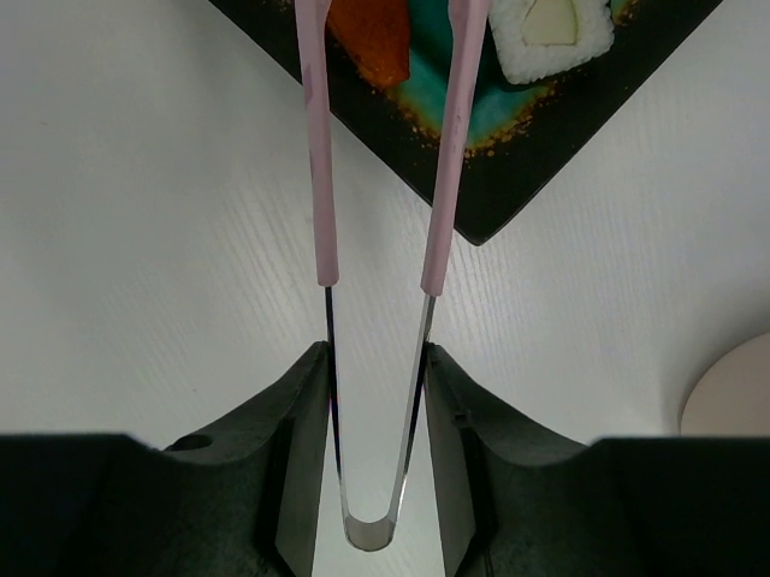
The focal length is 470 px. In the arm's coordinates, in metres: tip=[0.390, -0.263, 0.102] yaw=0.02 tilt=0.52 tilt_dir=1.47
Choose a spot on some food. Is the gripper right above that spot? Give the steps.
Food: pixel (373, 29)
Spot straight below the gripper: (370, 270)
Offset right in the picture: about -0.001 m
Offset up in the picture: about 0.101 m
Picture right, in the arm's axes = (cos(yaw), sin(yaw)) = (cos(0.02), sin(0.02)) = (1.000, 0.020)
Picture up, in the arm's axes = (-sin(yaw), cos(yaw)) = (-0.020, 1.000)
Move = offset right * picture right + offset up * picture up = -0.001 * (1.000, 0.020) + 0.101 * (-0.020, 1.000) = (-0.003, 0.101) m
Target = tip + move = (0.390, -0.263) + (-0.003, 0.101) = (0.387, -0.162) m
Distance to move = sqrt((-0.003)^2 + 0.101^2) = 0.101 m
Lined up (within 0.02 m)? 0.101 >= 0.02, so no
